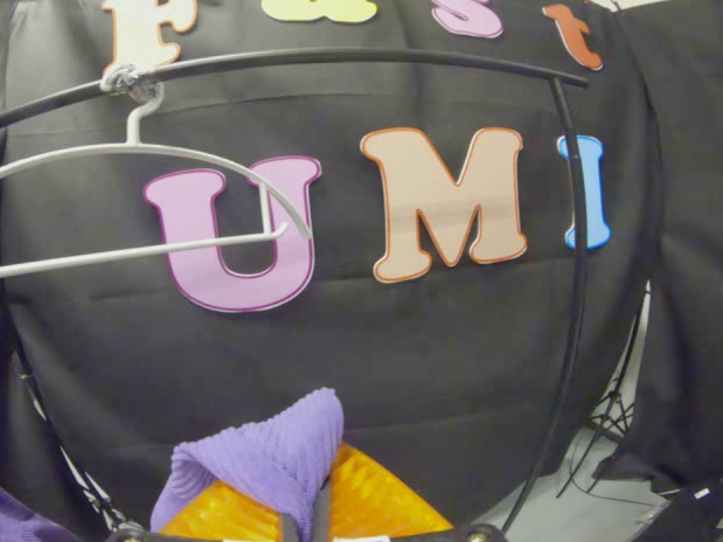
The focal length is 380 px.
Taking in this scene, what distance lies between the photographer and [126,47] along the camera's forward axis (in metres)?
0.51

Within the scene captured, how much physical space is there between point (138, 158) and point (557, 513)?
72.44 inches

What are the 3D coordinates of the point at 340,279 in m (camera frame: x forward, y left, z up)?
(0.668, 0.037, -0.018)

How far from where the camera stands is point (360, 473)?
4.09 inches

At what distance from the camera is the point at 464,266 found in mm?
719

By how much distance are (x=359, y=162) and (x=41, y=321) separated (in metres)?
0.70

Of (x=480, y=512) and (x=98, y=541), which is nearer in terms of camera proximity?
(x=98, y=541)

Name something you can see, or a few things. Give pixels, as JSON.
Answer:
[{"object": "bare hangers", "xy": [99, 205]}]

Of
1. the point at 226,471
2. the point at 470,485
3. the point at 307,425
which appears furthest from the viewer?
the point at 470,485

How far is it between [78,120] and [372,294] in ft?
2.23

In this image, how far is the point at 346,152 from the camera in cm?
63.5

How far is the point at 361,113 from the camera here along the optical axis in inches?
24.83

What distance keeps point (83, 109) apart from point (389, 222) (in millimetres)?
633

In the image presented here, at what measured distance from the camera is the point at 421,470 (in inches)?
31.07

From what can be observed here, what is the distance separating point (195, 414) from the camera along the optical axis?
24.55 inches

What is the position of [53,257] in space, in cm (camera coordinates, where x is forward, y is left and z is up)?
(51.6, 55.7, 3.4)

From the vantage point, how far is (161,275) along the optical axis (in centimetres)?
57.8
